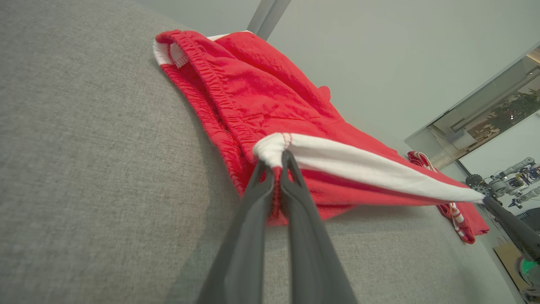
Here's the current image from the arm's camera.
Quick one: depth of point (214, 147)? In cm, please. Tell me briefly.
Point (214, 147) has a depth from the camera of 15.9 cm.
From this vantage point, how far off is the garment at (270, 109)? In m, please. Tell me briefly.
Seen from the camera, the garment at (270, 109) lies at a depth of 0.195 m.
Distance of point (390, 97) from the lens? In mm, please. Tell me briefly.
Looking through the camera, point (390, 97) is about 880 mm away.
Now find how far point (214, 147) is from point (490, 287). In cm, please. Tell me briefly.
From point (490, 287) to point (214, 147) it is 48.9 cm.
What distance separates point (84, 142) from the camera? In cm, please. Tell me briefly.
The depth of point (84, 142) is 10.9 cm.
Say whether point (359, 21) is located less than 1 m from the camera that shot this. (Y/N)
Y.
